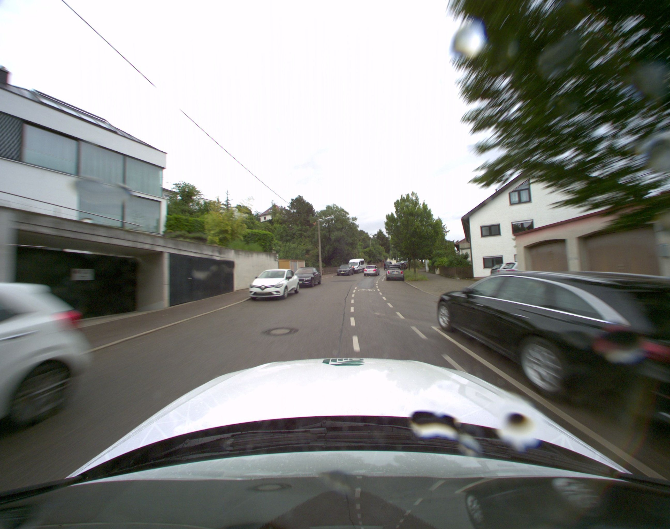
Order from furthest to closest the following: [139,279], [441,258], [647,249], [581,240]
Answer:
1. [441,258]
2. [139,279]
3. [581,240]
4. [647,249]

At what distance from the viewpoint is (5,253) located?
5489 mm

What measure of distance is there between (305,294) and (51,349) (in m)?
12.0

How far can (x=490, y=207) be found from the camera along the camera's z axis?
70.2ft

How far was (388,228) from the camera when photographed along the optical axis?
2590 cm

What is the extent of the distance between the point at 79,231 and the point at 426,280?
2278 centimetres

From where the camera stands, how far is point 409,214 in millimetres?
24358

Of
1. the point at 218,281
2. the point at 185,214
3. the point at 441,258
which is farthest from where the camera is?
the point at 185,214

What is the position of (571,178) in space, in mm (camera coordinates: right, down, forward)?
(4172, -1495, 4510)

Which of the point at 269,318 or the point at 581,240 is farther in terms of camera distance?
the point at 581,240

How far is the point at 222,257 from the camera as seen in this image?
14541 mm

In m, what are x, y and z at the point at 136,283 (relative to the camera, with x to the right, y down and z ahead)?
(-9.01, 0.88, 11.12)

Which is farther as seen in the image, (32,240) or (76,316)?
(32,240)

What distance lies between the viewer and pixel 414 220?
1006 inches

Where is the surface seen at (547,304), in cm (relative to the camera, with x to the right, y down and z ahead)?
(255, 51, 309)

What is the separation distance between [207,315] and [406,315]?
665 centimetres

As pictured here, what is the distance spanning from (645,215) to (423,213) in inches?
824

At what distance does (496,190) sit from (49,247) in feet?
40.1

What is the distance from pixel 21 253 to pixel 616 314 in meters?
10.6

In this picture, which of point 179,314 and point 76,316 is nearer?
point 76,316

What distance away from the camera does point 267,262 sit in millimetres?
21250

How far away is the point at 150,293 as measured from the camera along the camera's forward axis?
10.6m

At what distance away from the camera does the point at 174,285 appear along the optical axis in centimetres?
1080
